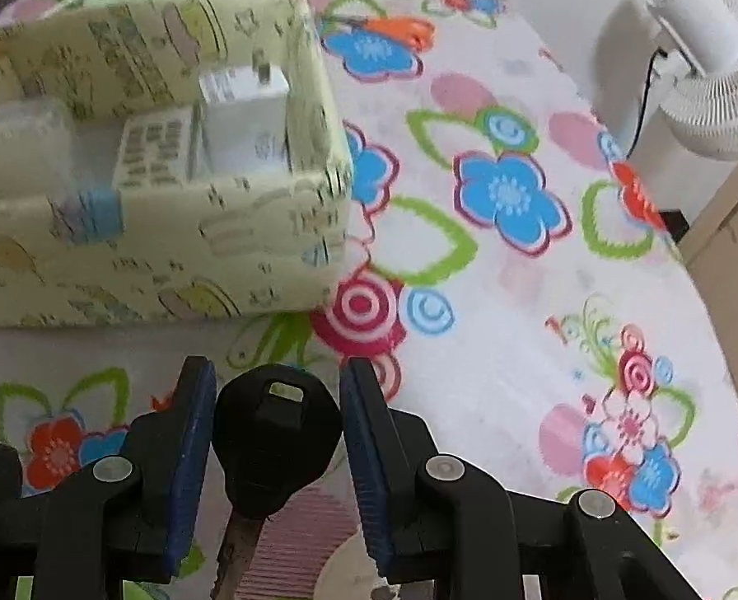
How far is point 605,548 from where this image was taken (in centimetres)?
6.5

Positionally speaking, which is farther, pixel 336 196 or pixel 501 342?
pixel 501 342

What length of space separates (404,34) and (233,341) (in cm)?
31.1

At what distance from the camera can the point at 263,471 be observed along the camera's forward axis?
0.115 m

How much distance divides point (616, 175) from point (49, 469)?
0.404 m

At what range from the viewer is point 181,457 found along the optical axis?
0.082 metres

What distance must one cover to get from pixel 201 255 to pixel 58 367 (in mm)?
107

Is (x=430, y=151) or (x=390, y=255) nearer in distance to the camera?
(x=390, y=255)

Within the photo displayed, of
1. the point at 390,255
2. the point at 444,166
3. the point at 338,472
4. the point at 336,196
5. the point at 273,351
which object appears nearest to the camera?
the point at 336,196

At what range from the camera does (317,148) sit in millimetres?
200

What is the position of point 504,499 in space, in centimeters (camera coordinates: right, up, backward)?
(2.3, -3.2, -7.6)

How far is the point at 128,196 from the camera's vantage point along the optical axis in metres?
0.156

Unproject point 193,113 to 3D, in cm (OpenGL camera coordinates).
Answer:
(-10.5, 11.4, -28.1)

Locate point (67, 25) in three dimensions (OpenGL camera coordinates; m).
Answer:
(-0.167, 0.155, -0.219)

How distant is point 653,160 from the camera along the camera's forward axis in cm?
104.0

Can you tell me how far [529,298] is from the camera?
27.7cm

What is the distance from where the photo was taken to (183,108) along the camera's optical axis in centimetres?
27.9

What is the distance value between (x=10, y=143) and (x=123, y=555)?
200 mm

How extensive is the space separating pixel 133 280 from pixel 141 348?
0.051m

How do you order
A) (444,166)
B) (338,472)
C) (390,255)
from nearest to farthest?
(338,472), (390,255), (444,166)

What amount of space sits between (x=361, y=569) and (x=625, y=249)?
0.819 feet

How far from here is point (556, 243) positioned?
30.0cm

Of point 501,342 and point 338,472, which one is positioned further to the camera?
point 501,342
